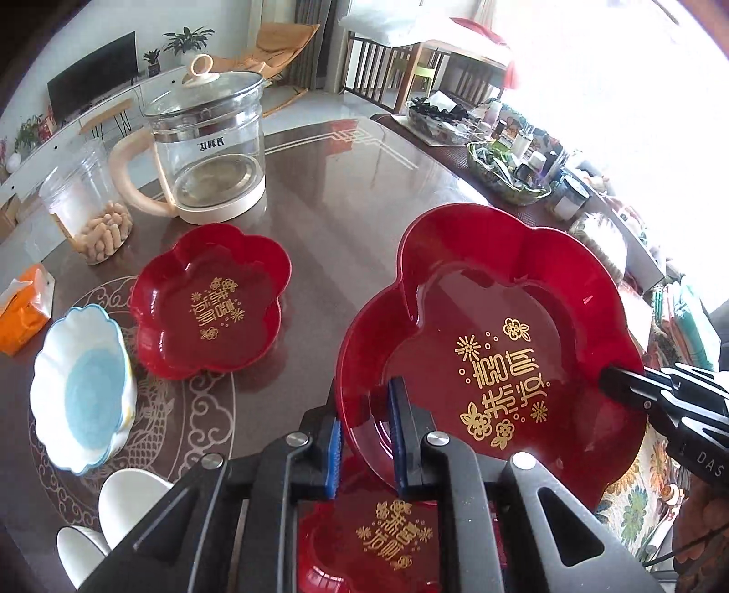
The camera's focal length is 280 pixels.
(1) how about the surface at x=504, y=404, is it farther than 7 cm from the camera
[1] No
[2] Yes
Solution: 2
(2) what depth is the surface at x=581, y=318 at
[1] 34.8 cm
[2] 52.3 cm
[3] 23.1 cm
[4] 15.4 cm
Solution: 4
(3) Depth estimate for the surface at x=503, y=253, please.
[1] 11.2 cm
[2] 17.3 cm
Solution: 2
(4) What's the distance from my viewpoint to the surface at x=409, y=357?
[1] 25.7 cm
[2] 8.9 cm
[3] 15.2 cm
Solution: 3
